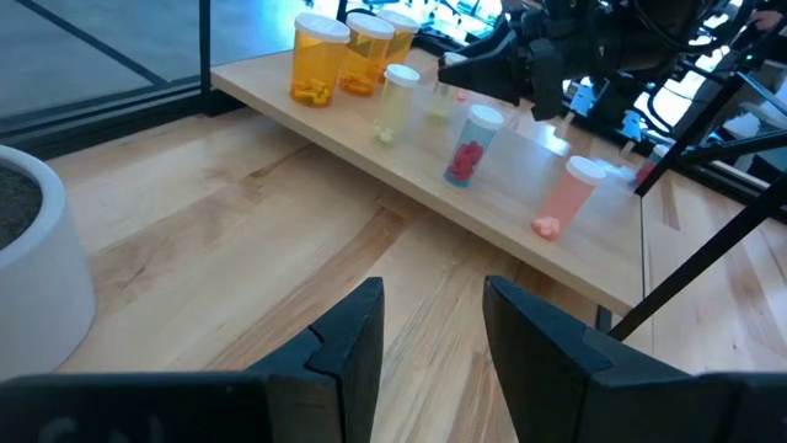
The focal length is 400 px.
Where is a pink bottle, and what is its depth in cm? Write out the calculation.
Location: (583, 176)
Edge pixels: (537, 233), (592, 161)
Size in the image = sqrt((592 - 537)^2 + (233 - 161)^2) = 91 px
Real size: about 6.3 cm
Distance = focal length * real size / size in the image = 400 * 6.3 / 91 = 27.7 cm
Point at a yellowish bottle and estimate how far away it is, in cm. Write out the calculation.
Location: (402, 78)
Edge pixels: (383, 141), (404, 65)
Size in the image = sqrt((404 - 383)^2 + (141 - 65)^2) = 79 px
Real size: about 6.2 cm
Distance = focal length * real size / size in the image = 400 * 6.2 / 79 = 31.4 cm
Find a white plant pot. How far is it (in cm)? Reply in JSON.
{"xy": [47, 299], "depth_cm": 16.0}
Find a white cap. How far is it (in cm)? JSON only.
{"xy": [315, 25], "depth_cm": 31.3}
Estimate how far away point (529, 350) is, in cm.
7.7
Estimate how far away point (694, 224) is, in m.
0.52
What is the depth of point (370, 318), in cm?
8.1
